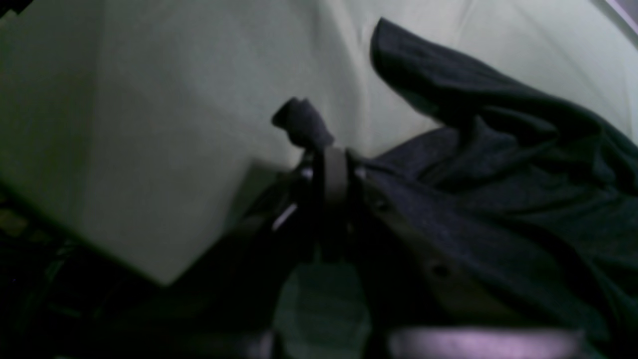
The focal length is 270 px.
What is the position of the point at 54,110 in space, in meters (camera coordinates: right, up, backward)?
(-0.182, 0.048, -0.179)

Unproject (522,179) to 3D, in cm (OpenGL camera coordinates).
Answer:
(17.8, 0.3, -24.1)

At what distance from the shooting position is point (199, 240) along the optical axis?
0.172 meters

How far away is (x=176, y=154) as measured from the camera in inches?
7.34

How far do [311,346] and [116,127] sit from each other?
195 millimetres

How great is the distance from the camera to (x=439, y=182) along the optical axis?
21.9cm

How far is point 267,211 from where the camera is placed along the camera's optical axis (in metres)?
0.084

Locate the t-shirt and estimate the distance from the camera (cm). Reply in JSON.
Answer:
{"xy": [499, 199], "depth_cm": 23.0}

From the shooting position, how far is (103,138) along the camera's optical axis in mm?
180

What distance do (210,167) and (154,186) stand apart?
36 mm

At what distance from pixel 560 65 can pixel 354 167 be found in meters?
0.370

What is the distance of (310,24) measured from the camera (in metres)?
0.252

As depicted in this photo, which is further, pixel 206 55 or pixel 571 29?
pixel 571 29

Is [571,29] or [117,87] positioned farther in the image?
[571,29]

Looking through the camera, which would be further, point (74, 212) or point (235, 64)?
point (235, 64)

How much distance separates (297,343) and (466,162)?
7.41 inches

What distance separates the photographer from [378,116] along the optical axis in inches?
9.35

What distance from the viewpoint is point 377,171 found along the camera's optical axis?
21.4 cm
